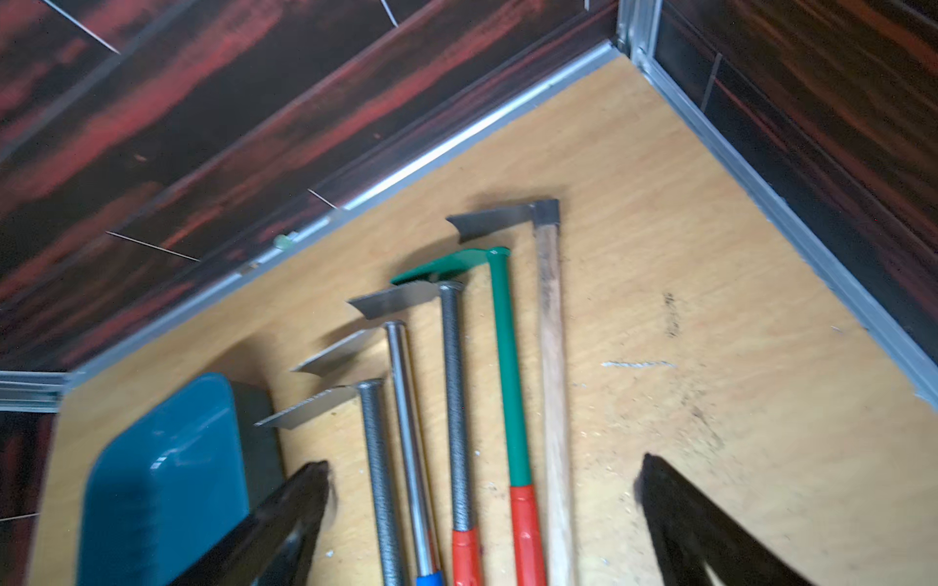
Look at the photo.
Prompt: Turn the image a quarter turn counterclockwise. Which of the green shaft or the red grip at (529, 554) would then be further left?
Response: the green shaft

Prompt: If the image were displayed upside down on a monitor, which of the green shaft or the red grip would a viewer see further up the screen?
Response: the red grip

